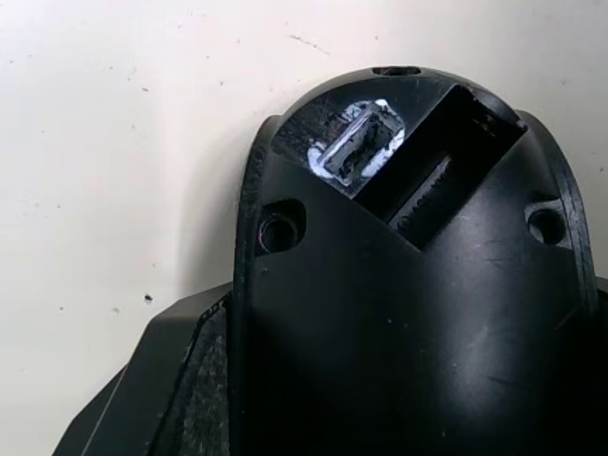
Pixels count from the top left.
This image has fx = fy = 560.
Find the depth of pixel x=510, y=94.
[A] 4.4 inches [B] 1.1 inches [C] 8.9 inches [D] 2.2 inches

A

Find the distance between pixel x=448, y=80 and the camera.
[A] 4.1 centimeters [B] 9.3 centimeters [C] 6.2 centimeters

B

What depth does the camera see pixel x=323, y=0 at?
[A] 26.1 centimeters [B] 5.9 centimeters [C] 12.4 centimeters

C

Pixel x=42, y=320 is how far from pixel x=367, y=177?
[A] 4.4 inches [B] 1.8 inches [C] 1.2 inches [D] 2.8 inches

D

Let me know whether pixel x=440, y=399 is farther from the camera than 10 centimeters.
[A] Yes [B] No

B

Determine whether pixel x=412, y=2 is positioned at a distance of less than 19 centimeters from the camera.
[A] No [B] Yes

B

